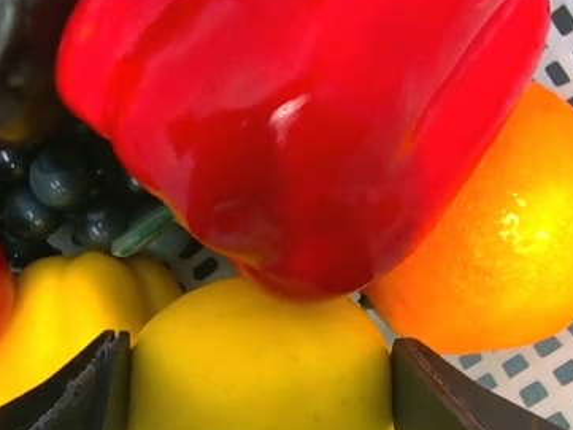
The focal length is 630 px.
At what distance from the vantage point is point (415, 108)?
0.353ft

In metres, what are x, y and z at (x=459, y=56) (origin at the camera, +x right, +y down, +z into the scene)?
(0.030, -0.028, 0.112)

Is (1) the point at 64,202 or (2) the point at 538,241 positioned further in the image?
(1) the point at 64,202

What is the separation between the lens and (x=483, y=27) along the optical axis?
0.375ft

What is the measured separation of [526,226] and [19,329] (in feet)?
0.464

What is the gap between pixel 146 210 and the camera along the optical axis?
0.186 m

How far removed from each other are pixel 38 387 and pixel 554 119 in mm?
123

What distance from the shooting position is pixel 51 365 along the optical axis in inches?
6.83

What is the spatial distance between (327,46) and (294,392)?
0.220 ft

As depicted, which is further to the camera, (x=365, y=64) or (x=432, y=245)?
(x=432, y=245)

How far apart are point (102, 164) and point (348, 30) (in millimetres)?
107

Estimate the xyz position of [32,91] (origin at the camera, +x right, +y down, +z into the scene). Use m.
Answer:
(-0.059, -0.029, 0.147)

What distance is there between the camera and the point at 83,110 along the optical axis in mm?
118

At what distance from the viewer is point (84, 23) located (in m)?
0.113

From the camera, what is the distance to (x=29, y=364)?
17.6 cm

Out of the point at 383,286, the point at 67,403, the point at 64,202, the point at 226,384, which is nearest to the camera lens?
the point at 67,403

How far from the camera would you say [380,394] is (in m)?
0.133

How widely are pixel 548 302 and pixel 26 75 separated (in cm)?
13.2

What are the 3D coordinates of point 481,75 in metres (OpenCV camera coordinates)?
(0.036, -0.025, 0.117)

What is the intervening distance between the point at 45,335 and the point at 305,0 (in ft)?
0.414

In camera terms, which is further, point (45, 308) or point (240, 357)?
point (45, 308)

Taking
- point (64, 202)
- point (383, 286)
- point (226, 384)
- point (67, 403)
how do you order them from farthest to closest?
1. point (64, 202)
2. point (383, 286)
3. point (226, 384)
4. point (67, 403)

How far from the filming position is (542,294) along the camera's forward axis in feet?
0.475
